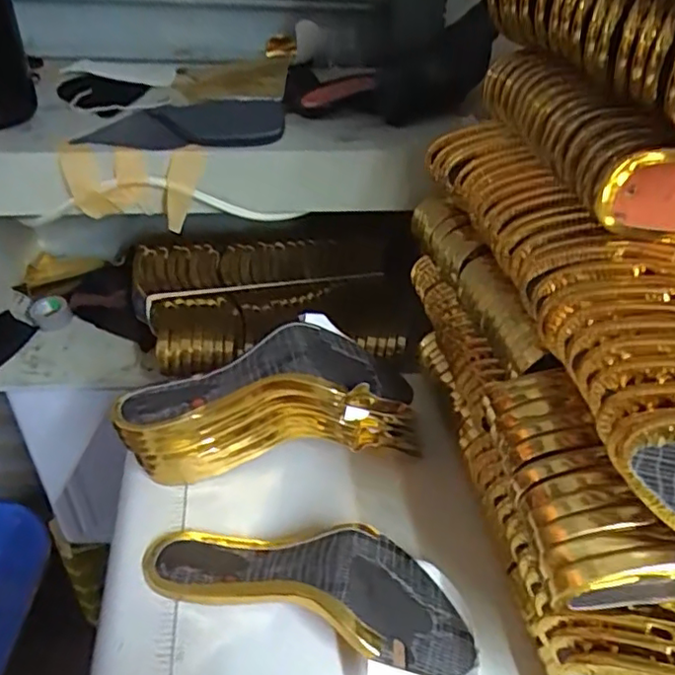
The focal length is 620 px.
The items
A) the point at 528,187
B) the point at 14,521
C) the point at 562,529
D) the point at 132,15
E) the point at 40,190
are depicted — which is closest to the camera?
the point at 562,529

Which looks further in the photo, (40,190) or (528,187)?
(40,190)

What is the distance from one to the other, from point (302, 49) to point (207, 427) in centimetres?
49.4

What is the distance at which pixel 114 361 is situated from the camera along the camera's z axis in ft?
2.429

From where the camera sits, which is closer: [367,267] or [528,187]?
[528,187]

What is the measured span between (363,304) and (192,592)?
1.387ft

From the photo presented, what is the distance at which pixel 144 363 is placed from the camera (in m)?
0.735

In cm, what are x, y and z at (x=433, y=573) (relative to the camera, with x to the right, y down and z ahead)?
(7.3, 17.9, 46.5)

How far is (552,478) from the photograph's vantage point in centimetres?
33.9

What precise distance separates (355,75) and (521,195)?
0.334m

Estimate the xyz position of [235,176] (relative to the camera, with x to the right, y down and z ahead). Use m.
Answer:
(-0.093, -0.147, 0.565)

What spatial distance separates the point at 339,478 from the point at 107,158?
1.175 feet

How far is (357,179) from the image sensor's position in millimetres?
565

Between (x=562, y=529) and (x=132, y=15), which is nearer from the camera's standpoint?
(x=562, y=529)

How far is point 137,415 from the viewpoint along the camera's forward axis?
0.497 metres

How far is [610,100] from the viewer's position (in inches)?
13.22

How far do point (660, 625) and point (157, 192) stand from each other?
1.639 feet

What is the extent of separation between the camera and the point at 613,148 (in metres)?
0.330

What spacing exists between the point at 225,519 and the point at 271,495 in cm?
5.0

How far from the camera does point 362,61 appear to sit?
755 mm

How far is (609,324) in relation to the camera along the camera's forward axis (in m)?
0.302

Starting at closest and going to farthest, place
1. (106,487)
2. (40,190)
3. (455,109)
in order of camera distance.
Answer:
1. (40,190)
2. (455,109)
3. (106,487)

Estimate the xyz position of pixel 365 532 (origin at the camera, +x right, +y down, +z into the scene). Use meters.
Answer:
(0.021, 0.145, 0.457)
